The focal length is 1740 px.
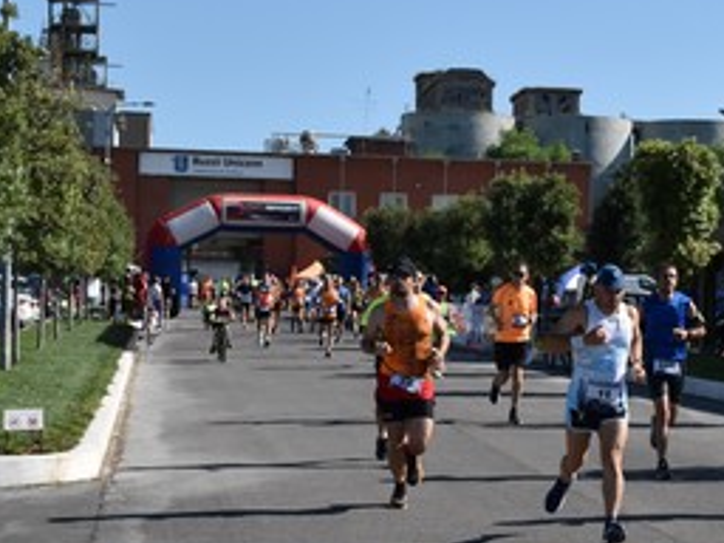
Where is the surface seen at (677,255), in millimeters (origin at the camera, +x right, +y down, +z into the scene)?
(7182, -375, 39478)

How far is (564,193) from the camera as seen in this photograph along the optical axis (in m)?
49.5

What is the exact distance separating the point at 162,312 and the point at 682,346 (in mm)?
40339

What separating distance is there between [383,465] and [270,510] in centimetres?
321

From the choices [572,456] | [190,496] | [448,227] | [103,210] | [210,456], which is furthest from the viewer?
[448,227]

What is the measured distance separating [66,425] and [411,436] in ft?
18.8

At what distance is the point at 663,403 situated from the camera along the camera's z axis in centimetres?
1486

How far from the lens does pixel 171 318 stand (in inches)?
2502

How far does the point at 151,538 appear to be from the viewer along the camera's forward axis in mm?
11622

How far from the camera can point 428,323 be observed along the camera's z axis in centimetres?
1272

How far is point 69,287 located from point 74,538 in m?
38.6

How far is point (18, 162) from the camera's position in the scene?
1972 cm

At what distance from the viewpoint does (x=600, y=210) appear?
73.8m

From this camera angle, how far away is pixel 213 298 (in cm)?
3788

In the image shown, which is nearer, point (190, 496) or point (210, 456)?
point (190, 496)

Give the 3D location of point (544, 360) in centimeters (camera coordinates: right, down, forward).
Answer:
(393, 192, 3756)

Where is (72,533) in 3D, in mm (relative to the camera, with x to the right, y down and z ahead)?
(-1950, 1771, 11966)

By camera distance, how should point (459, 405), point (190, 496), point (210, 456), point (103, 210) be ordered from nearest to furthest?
point (190, 496) < point (210, 456) < point (459, 405) < point (103, 210)

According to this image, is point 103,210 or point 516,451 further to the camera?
point 103,210

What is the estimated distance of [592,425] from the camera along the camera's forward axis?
11.0 metres

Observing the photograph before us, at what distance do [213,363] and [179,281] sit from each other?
2816cm

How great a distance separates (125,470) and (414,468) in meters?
3.65

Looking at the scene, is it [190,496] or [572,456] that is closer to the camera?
[572,456]
